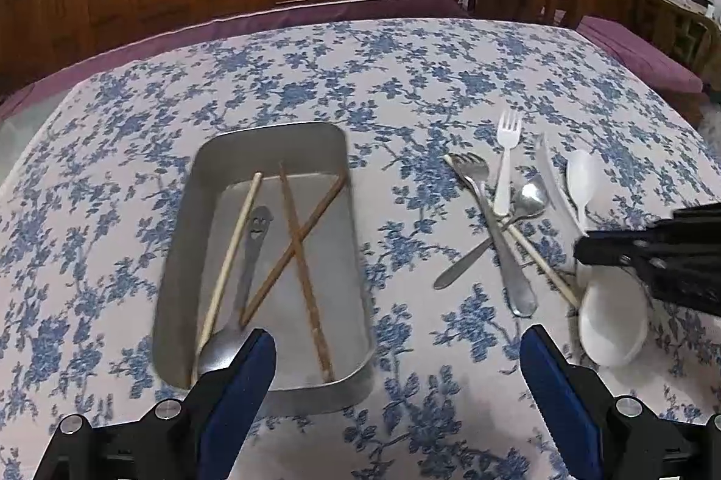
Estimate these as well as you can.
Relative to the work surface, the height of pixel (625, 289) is 4.9 cm.
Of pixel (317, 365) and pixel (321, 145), pixel (321, 145) is higher.
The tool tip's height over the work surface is 9.8 cm.
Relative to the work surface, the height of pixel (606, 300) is 3.4 cm.
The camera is 22.1 cm above the work surface.
